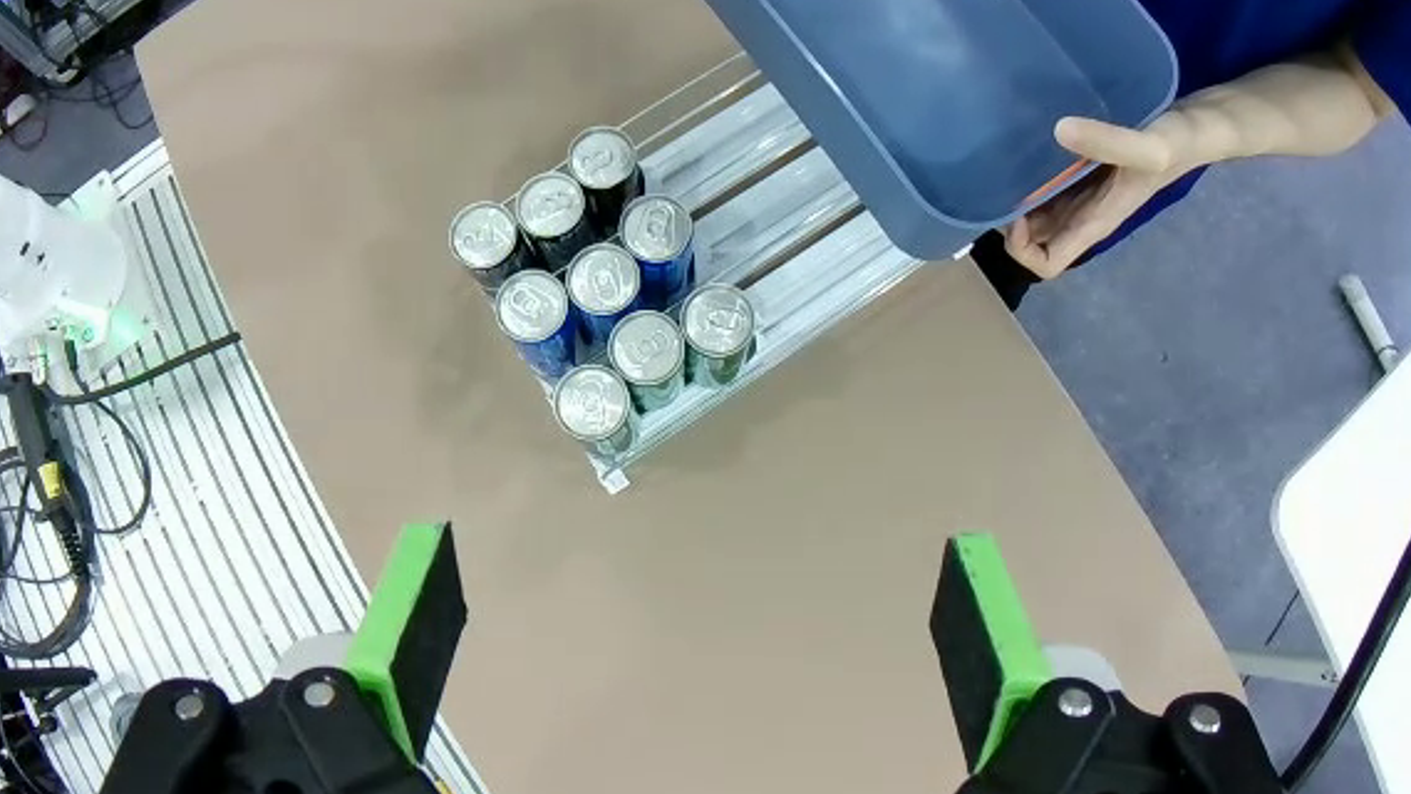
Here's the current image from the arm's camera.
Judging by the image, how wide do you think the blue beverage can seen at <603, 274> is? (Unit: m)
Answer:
0.046 m
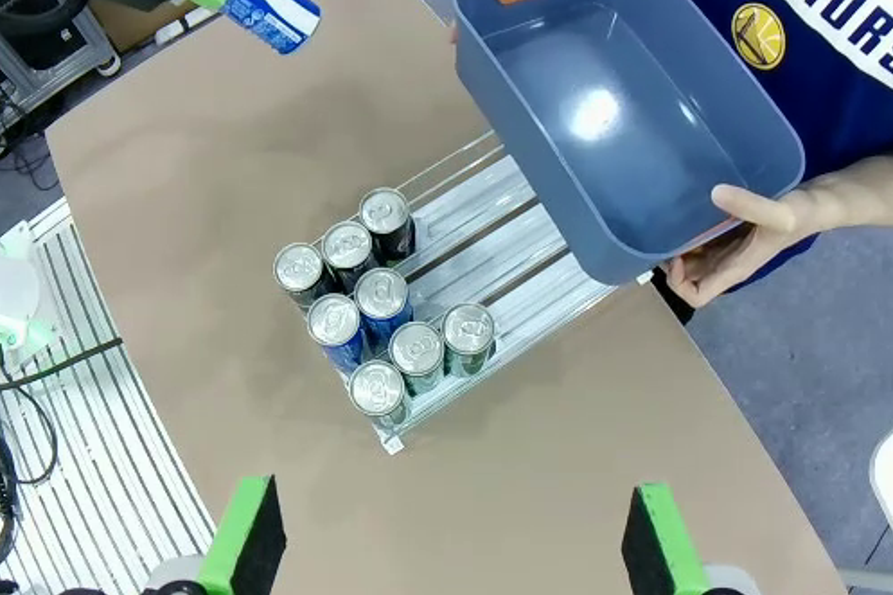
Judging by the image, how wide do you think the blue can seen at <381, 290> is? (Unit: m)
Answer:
0.045 m
